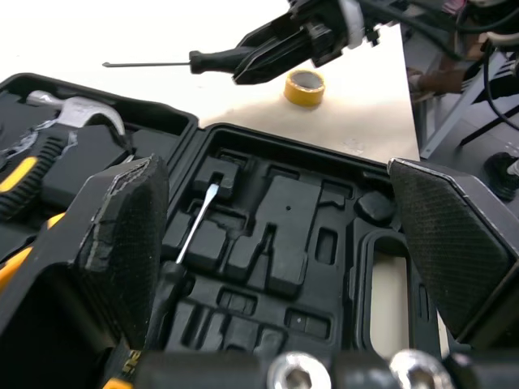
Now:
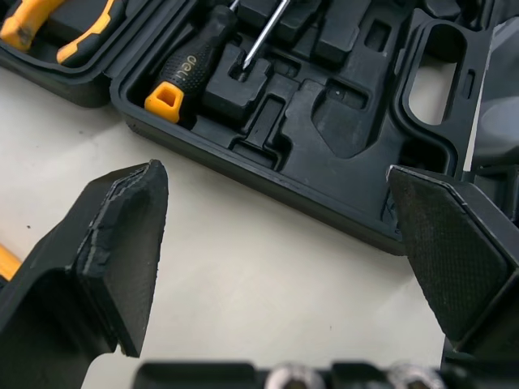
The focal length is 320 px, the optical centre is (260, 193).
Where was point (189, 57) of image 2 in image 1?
hidden
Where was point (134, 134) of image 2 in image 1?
out of view
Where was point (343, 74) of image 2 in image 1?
[301, 301]
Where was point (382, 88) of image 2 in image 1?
[342, 311]
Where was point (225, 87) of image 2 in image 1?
hidden
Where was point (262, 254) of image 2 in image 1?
out of view
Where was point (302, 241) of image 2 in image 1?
out of view
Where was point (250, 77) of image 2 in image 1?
[204, 339]
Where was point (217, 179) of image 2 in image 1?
out of view
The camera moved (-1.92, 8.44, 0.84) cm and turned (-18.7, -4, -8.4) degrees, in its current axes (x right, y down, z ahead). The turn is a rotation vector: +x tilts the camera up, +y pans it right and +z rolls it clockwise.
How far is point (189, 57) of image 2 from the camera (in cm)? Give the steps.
In image 1: hidden, so can't triangulate
Depth by eye ≈ 17.6 cm
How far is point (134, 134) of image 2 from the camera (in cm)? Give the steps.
In image 1: out of view, so can't triangulate
Depth by eye ≈ 19.4 cm
